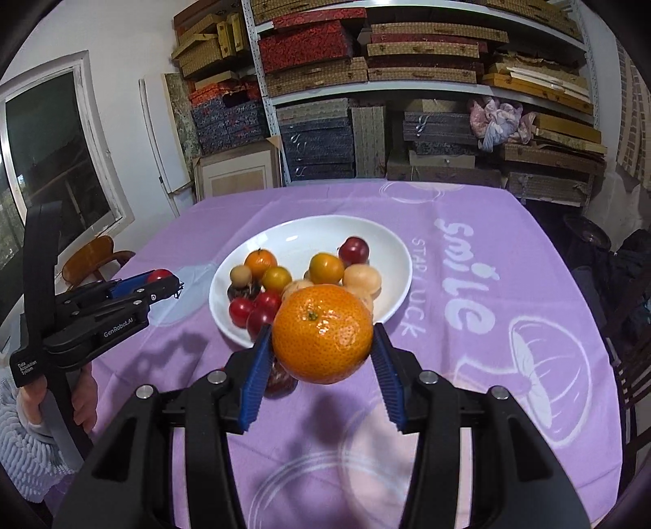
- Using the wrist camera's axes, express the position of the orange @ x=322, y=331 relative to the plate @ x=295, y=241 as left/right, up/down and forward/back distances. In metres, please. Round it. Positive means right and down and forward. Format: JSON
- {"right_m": 0.04, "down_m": 0.07, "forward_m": -0.30}
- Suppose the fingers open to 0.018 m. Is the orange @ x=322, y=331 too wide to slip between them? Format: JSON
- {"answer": true}
